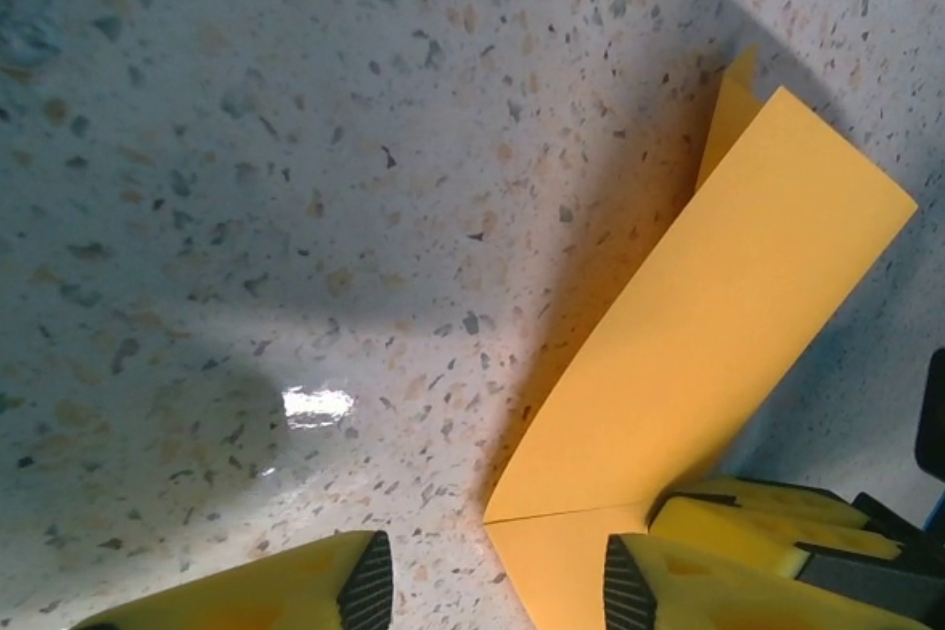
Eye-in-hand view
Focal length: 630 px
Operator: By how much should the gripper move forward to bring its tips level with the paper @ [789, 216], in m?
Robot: 0.064 meters
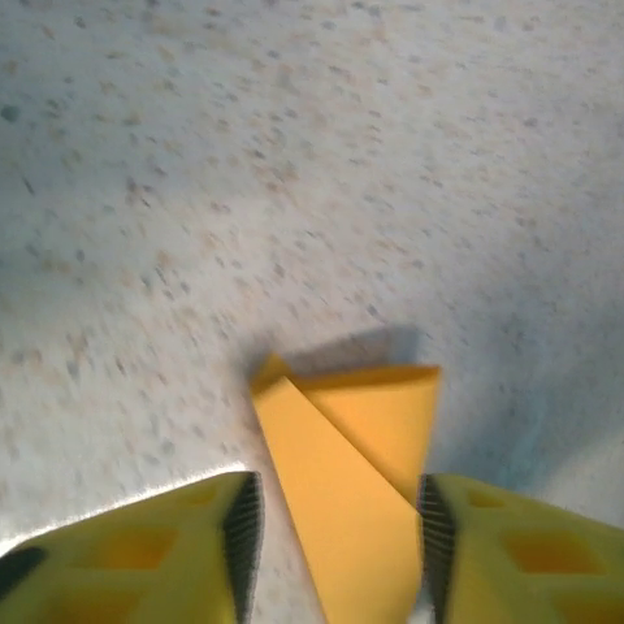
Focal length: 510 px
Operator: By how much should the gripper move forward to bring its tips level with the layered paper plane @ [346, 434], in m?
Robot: 0.064 meters
